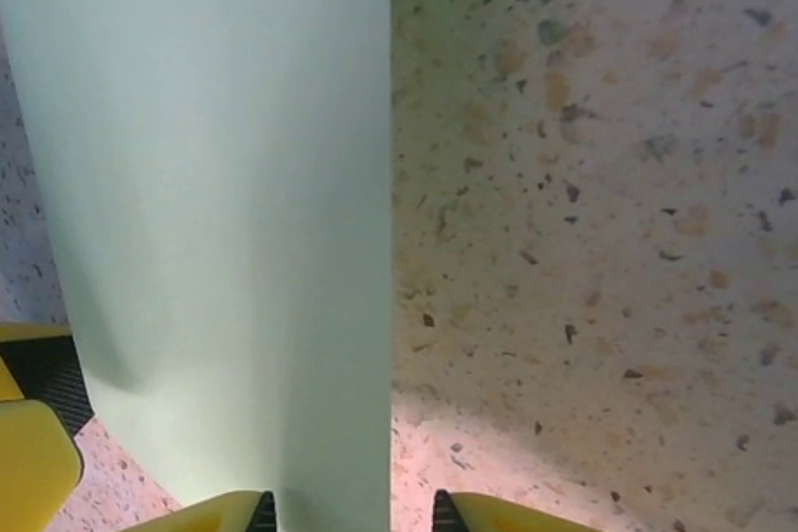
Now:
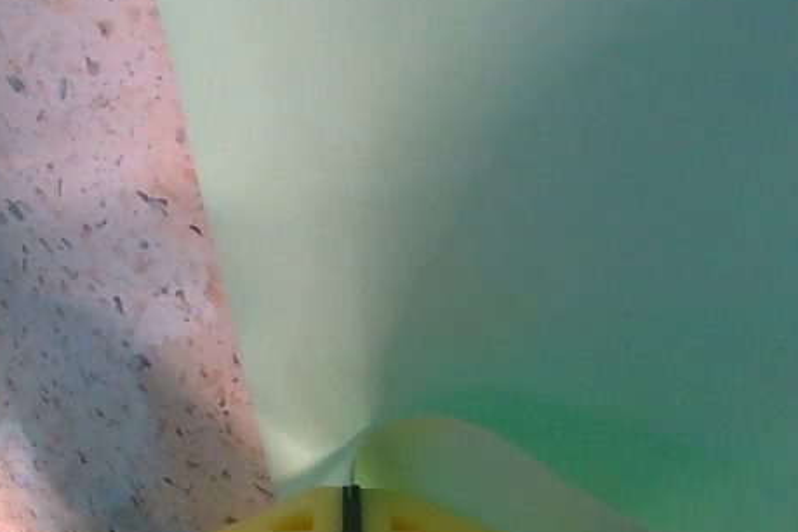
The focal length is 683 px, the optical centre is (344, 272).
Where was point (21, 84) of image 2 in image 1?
out of view
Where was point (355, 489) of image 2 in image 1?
on the gripper
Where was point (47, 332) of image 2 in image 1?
out of view
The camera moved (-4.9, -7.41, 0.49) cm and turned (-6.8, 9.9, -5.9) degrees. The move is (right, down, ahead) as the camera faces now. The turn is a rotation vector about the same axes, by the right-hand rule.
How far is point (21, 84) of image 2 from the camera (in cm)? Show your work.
In image 1: out of view, so can't triangulate
Depth by eye ≈ 11.6 cm
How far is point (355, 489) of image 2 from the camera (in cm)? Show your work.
In image 1: it moves with the camera, so can't triangulate
Depth by eye ≈ 8.9 cm
